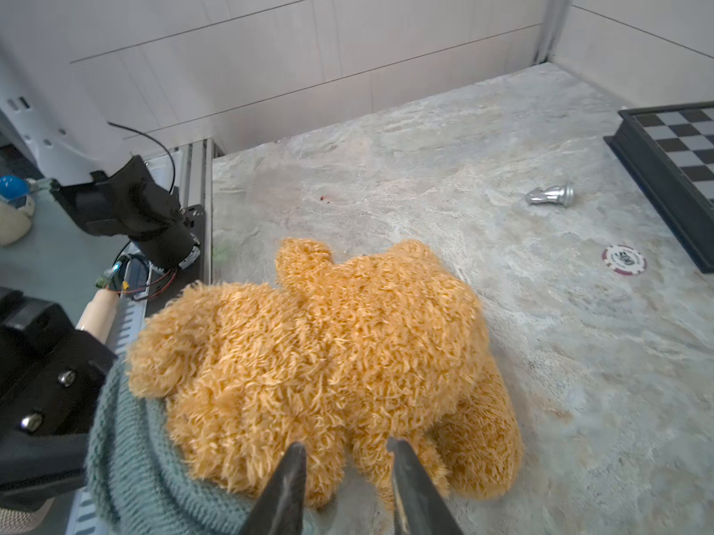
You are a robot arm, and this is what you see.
<question>Looking at this photo, what's the depth of the golden-brown teddy bear at 322,342? Answer in a sentence.</question>
<answer>The camera's distance to the golden-brown teddy bear at 322,342 comes out to 0.152 meters.</answer>
<question>camera to the surface at 564,37 distance pls
Answer in a sentence.</question>
<answer>The distance from the camera to the surface at 564,37 is 0.662 meters.</answer>
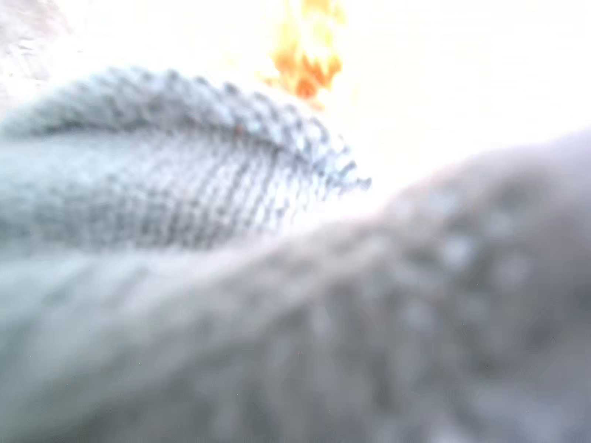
<question>Looking at this photo, what's the depth of the surface at 292,407? Answer in a sentence.</question>
<answer>The camera's distance to the surface at 292,407 comes out to 0.042 meters.</answer>
<question>camera to the surface at 326,389 distance pls
Answer in a sentence.</question>
<answer>The distance from the camera to the surface at 326,389 is 0.043 meters.</answer>
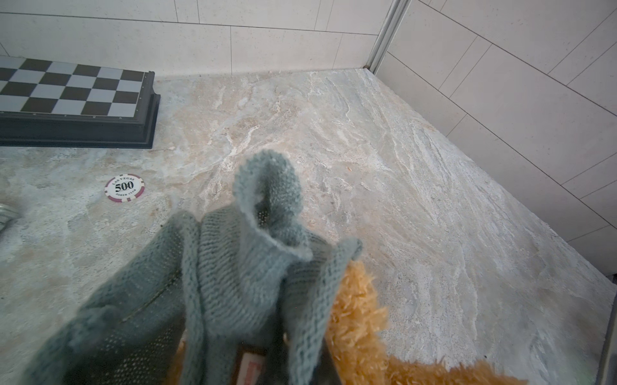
<question>Looking at this photo, what's the depth of the poker chip at 124,188? Answer in a sentence.</question>
<answer>The camera's distance to the poker chip at 124,188 comes out to 0.264 meters.</answer>
<question>camera to the surface at 296,346 distance pls
Answer in a sentence.</question>
<answer>The distance from the camera to the surface at 296,346 is 0.064 meters.</answer>
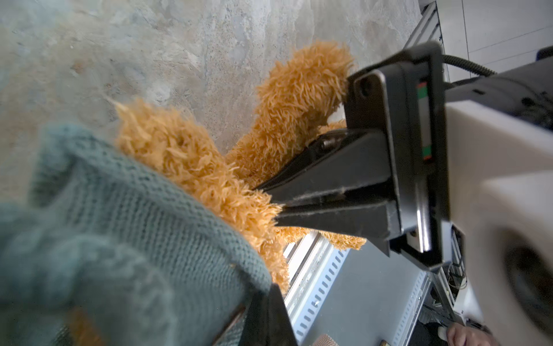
<question>Looking at this photo, what's the depth of the teddy bear at 185,161? Answer in a sentence.</question>
<answer>The camera's distance to the teddy bear at 185,161 comes out to 0.076 meters.</answer>
<question>camera to the surface at 407,148 distance pls
Answer in a sentence.</question>
<answer>The distance from the camera to the surface at 407,148 is 0.082 meters.</answer>
